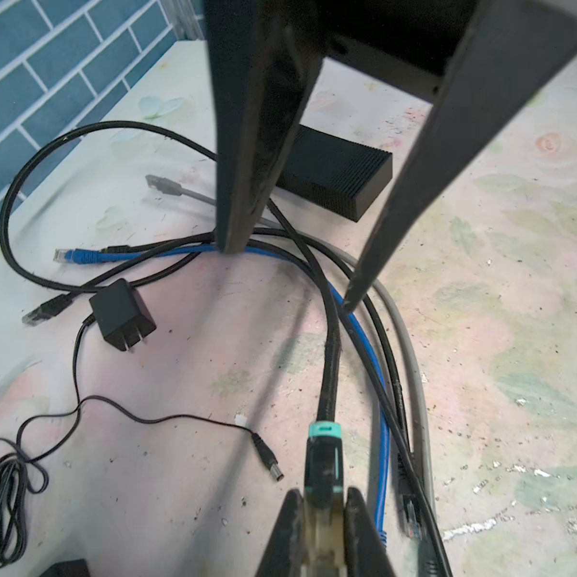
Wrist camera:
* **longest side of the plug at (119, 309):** 5.6 cm
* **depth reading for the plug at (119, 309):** 27.6 cm
